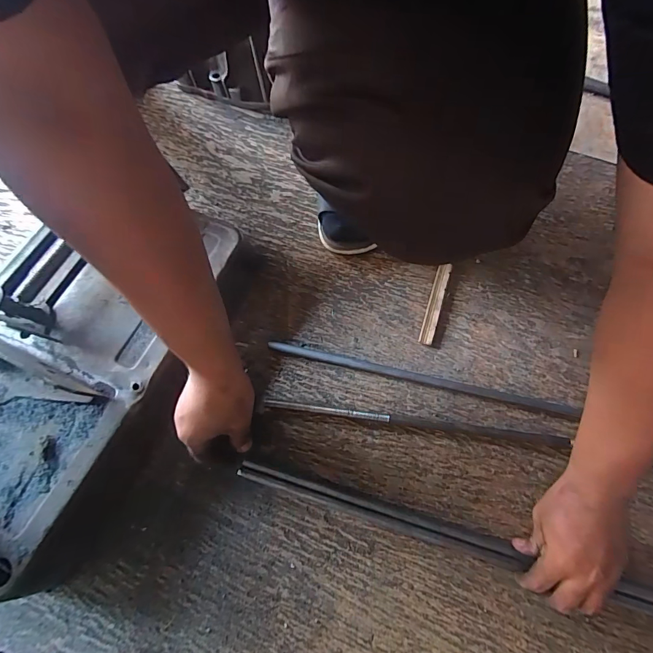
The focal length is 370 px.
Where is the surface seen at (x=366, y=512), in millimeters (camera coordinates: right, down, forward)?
(48, 206, 410)

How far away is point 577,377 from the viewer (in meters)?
0.437

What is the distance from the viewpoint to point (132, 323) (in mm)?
469

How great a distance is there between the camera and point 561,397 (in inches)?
17.03

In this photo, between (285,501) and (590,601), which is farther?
(285,501)

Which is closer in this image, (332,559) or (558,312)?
(332,559)

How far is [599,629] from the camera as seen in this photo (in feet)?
1.147

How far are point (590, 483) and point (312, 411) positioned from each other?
0.302m

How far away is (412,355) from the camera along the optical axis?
47.7 cm

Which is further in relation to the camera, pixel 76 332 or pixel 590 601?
pixel 76 332

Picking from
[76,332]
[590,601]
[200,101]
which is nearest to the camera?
[590,601]

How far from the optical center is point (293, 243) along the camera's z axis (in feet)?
1.851

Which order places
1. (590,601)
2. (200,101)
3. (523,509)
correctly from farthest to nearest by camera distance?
(200,101) > (523,509) > (590,601)

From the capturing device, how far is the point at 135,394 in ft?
1.434

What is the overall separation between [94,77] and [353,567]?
482 mm

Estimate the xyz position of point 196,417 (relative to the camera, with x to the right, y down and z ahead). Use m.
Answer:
(-0.122, 0.088, 0.381)

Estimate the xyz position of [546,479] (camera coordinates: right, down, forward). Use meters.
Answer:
(0.258, 0.179, 0.405)

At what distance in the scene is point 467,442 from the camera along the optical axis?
0.431 metres

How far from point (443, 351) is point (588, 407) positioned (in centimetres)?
18.7

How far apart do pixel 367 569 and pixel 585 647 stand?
22.9cm

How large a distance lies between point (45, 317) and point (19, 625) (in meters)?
0.326

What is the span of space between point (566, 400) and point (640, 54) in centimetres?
37.9

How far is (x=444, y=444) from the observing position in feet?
1.417
